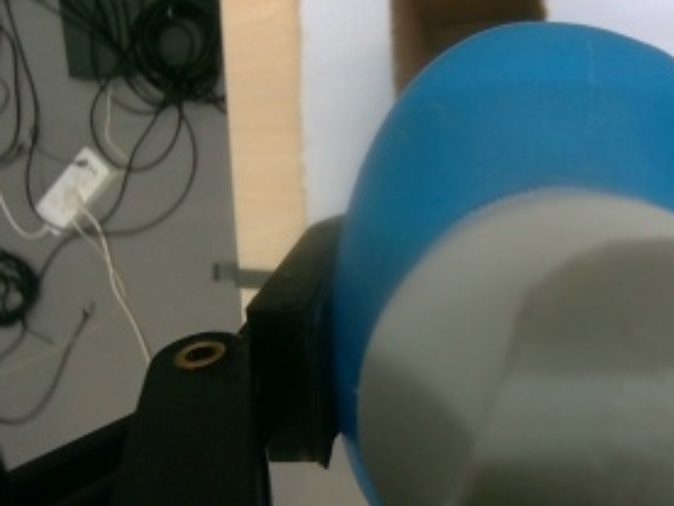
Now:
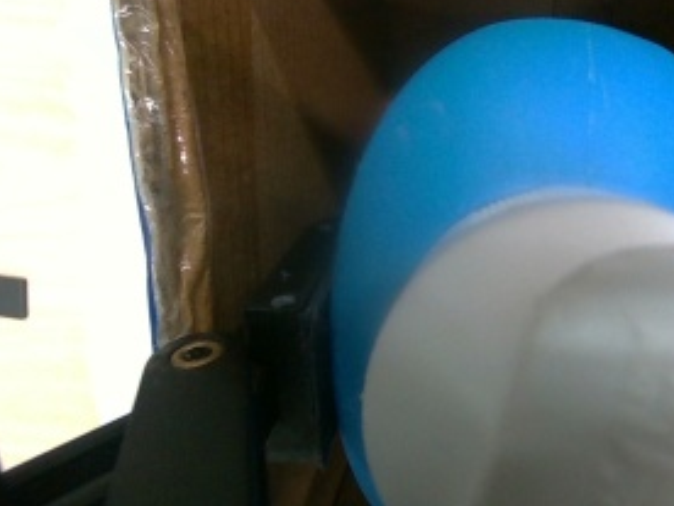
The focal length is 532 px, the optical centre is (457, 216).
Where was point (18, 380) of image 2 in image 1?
hidden
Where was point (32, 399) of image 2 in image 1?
hidden
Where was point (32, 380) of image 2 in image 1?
hidden
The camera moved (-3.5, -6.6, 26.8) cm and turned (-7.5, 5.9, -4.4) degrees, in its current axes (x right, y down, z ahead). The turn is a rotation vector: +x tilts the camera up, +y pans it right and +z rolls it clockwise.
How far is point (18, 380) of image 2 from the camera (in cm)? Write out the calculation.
Same point in image 1: hidden, so can't triangulate
Depth ≈ 27.0 cm
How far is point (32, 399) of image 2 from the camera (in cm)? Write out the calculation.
Same point in image 1: hidden, so can't triangulate
Depth ≈ 27.2 cm
